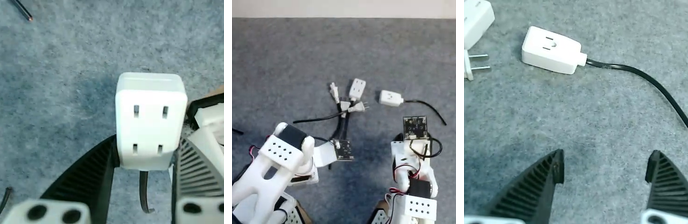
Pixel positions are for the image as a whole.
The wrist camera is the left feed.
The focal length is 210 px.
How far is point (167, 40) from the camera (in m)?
0.15
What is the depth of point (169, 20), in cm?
14.5
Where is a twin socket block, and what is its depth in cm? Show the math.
Location: (150, 112)
Endpoints: (115, 120), (183, 123)
Apparent span = sqrt((183 - 115)^2 + (123 - 120)^2) = 68 px
True span: about 3.4 cm
Depth = focal length * true span / apparent span = 210 * 3.4 / 68 = 10.5 cm
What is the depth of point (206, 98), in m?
0.16
